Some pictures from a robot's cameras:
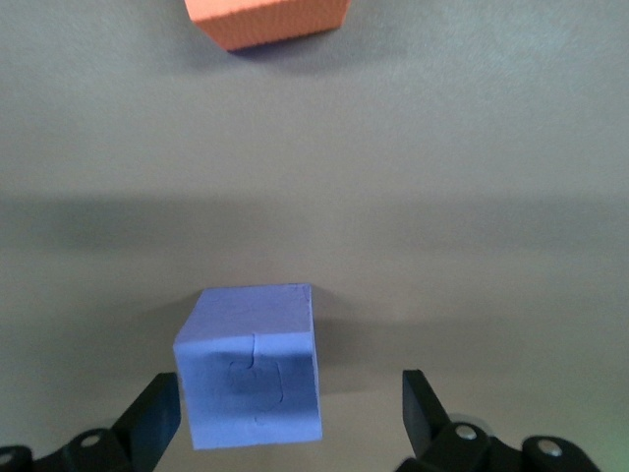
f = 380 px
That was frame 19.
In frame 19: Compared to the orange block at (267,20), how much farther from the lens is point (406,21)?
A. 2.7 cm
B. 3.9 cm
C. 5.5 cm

B

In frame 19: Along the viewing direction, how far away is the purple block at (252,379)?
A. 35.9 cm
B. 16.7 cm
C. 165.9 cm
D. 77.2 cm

B

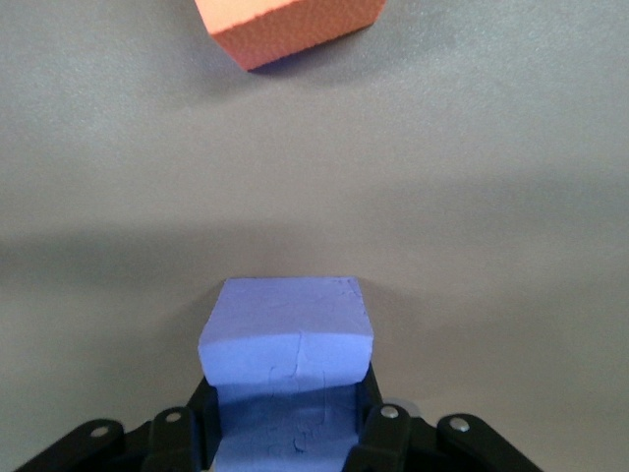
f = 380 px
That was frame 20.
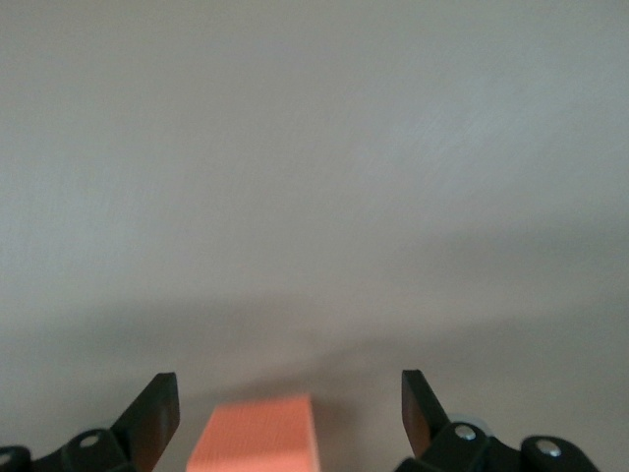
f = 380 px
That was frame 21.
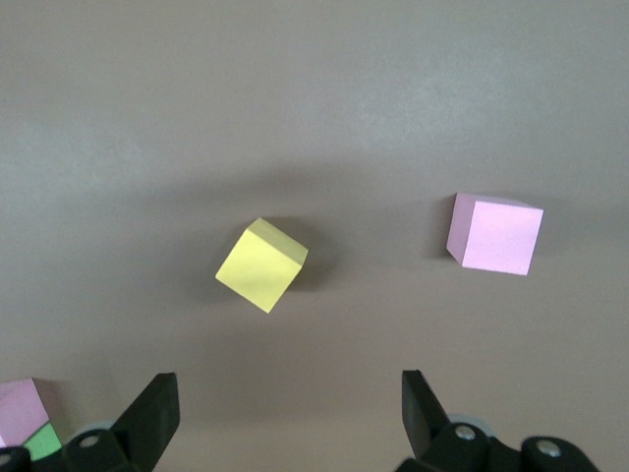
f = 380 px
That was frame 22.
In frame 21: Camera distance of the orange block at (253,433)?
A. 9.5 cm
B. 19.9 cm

B

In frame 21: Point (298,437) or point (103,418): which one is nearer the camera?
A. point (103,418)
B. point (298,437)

B

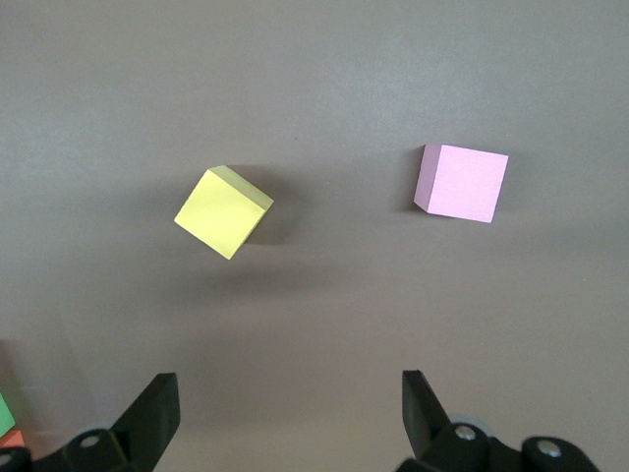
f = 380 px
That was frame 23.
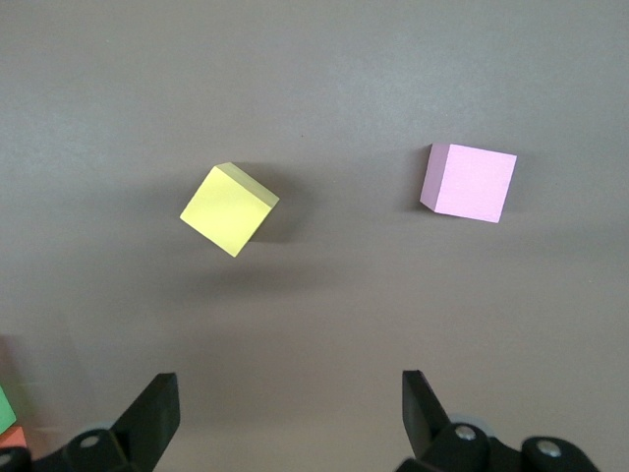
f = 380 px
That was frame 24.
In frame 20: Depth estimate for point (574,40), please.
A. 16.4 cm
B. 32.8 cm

A

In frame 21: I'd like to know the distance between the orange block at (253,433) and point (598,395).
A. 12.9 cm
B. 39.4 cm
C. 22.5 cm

C

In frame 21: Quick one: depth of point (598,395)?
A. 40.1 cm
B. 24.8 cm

B

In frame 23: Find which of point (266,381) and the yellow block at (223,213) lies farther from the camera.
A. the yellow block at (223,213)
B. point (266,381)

B

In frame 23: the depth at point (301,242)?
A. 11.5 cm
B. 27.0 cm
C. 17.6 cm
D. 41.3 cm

D

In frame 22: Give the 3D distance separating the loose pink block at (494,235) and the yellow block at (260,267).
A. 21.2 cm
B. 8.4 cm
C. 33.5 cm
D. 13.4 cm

A

